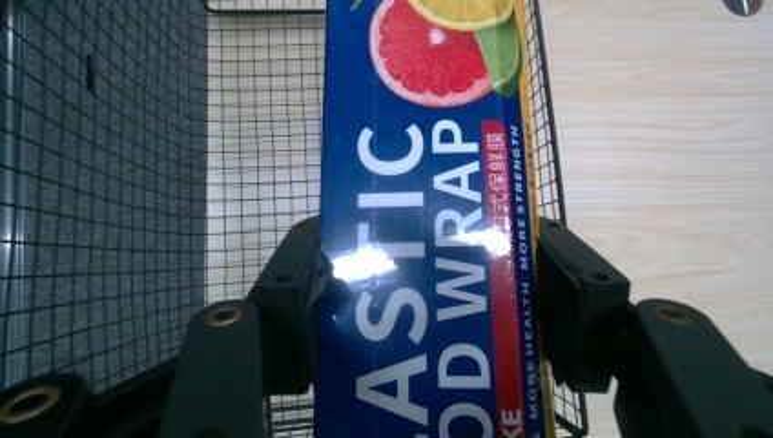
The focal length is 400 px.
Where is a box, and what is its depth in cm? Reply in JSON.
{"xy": [431, 369], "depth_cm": 7.7}
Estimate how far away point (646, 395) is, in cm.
6.2
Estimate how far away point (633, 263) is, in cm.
37.3
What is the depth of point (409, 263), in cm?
8.2
